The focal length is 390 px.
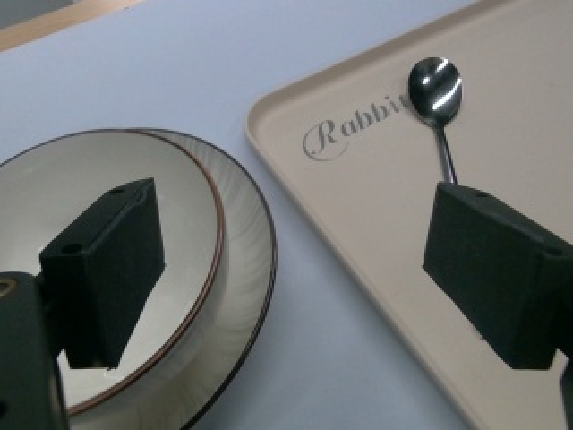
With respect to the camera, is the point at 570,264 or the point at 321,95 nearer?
the point at 570,264

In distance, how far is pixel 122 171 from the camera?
175 millimetres

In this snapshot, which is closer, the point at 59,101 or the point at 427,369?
the point at 427,369

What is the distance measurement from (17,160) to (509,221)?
182 millimetres

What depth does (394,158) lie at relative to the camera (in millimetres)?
244

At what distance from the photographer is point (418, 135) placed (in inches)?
10.03

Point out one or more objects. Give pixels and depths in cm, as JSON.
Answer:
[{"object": "tray", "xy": [355, 206], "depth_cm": 22.6}, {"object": "bowl", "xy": [6, 223], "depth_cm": 16.2}, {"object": "spoon", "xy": [437, 88], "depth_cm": 26.0}]

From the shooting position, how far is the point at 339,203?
0.227 meters

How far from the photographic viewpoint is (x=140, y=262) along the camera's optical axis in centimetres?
9.2

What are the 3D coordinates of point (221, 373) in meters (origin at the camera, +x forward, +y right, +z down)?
(0.153, -0.026, 0.063)

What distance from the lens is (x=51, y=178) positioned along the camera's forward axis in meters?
0.169

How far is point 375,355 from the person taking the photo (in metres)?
0.180

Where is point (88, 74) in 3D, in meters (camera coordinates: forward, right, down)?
(0.321, -0.168, -0.119)

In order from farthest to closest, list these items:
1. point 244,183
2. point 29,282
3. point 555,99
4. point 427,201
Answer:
1. point 555,99
2. point 427,201
3. point 244,183
4. point 29,282

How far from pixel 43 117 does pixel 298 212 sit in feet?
0.715

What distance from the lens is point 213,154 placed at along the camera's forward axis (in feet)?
0.713

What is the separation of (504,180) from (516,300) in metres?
0.175

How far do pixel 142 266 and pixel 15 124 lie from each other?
27.5 cm
